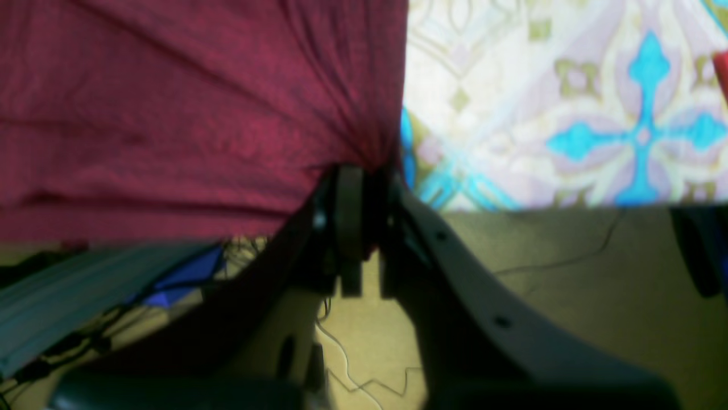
Along the viewing direction, how far away is the t-shirt at x=364, y=153? Say it as you would aloud.
Twelve centimetres
What depth would a depth sensor at the camera report for the spot at pixel x=669, y=81? Say it as you would aloud.
Ten centimetres
Please identify which of the spot at pixel x=104, y=150 and the spot at pixel x=350, y=98 is nearest the camera.
The spot at pixel x=350, y=98
